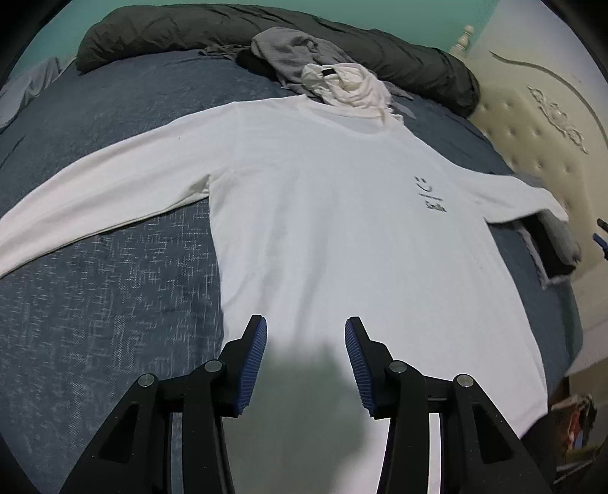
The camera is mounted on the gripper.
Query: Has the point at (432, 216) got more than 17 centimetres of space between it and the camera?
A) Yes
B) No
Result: A
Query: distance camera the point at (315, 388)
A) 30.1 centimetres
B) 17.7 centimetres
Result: B
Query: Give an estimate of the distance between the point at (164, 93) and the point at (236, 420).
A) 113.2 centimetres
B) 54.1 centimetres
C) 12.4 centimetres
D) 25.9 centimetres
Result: B
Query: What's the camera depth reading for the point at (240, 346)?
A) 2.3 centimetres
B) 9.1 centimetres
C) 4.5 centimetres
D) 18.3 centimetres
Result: B
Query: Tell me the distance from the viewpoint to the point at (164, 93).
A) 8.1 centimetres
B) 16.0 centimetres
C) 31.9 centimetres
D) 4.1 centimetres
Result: C
